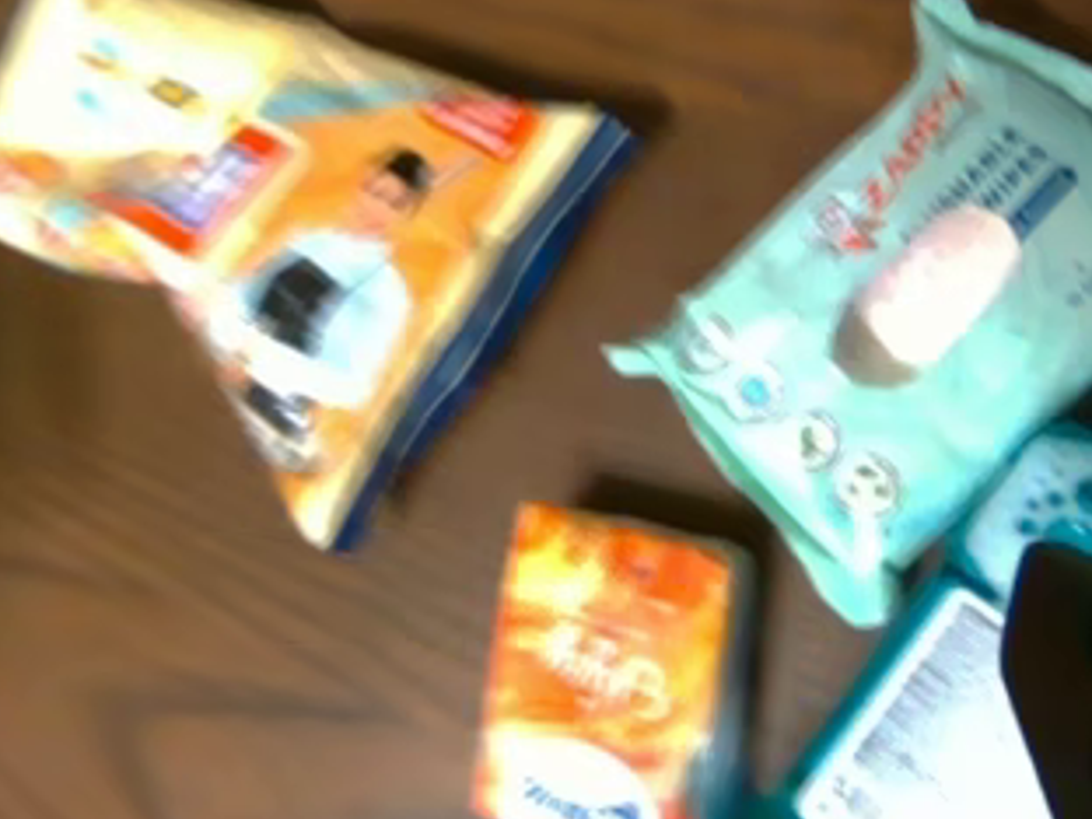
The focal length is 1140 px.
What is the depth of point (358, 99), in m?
0.312
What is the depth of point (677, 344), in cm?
25.5
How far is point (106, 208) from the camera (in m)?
0.324
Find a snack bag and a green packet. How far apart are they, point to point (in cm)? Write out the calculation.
Snack bag: at (201, 152), depth ≈ 32.0 cm
Green packet: at (992, 243), depth ≈ 22.9 cm
Difference across the image ≈ 17.7 cm
Depth difference = 32.0 - 22.9 = 9.1 cm
Total distance = √(difference across the image² + depth difference²) = √(17.7² + 9.1²) = 19.9 cm
